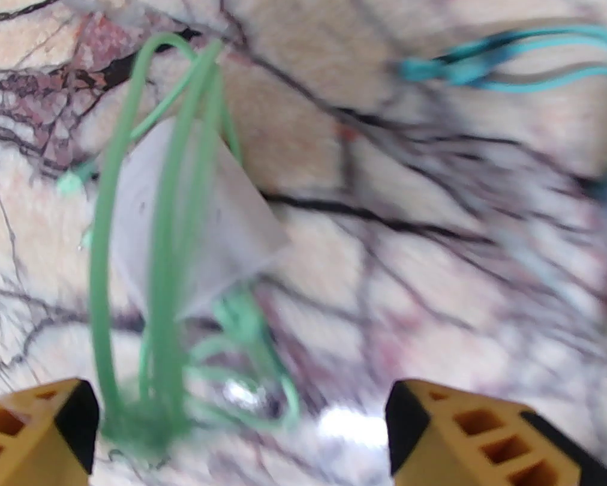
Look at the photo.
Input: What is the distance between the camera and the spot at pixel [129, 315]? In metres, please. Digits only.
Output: 0.172
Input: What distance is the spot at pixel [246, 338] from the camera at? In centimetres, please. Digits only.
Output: 16.3
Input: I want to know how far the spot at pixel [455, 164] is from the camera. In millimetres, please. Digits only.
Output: 135
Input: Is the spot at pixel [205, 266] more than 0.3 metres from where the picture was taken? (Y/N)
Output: N
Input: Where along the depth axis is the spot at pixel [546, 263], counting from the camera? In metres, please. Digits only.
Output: 0.135
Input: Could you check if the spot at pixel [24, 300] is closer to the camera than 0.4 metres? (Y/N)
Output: Y
